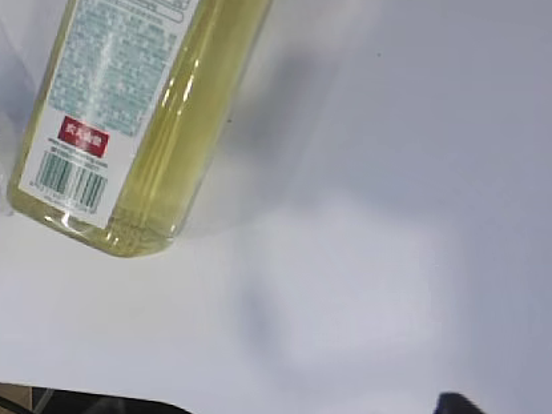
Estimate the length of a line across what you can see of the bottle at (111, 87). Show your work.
Actual size: about 6.9 cm
Opposite edges: (50, 64), (220, 129)
Size in pixels = sqrt((220 - 50)^2 + (129 - 64)^2) = 182 px
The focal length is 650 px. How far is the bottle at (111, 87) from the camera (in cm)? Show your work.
Distance from the camera = focal length * actual size / size in pixels = 650 * 6.9 / 182 = 24.6 cm
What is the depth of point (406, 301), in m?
0.286
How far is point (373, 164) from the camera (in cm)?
28.0
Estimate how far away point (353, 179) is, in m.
0.282
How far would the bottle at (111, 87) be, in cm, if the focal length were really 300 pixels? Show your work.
Distance from the camera = focal length * actual size / size in pixels = 300 * 6.9 / 182 = 11.4 cm
